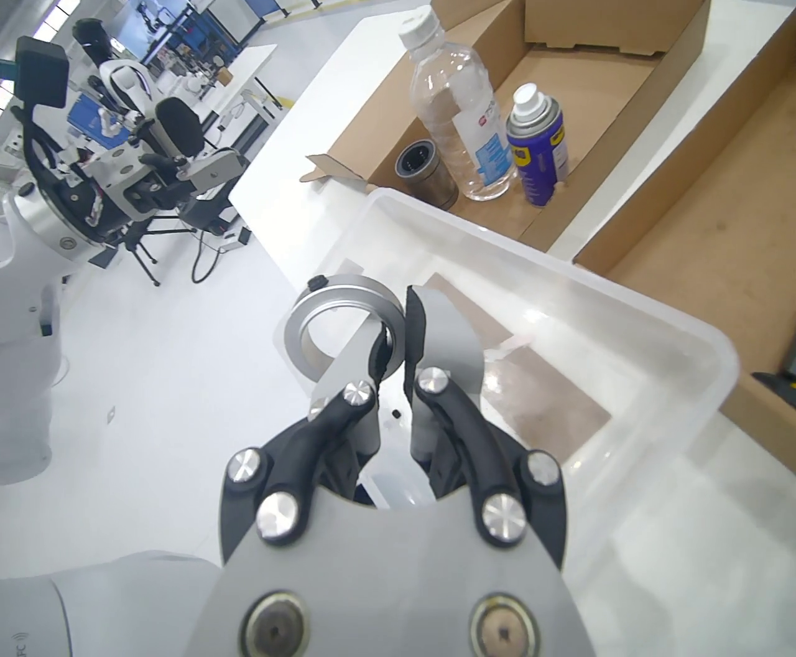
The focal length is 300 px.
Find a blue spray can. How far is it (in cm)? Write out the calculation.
Location: (535, 126)
Opposite edges: (511, 148), (565, 141)
Span in the image = sqrt((565 - 511)^2 + (148 - 141)^2) = 54 px
Physical span ≈ 4.3 cm
Depth = focal length * physical span / span in the image = 300 * 4.3 / 54 = 23.9 cm
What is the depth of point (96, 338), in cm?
318.0
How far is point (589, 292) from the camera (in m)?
0.17
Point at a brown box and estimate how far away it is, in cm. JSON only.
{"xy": [706, 238], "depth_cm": 21.9}
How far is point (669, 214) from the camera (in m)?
0.24
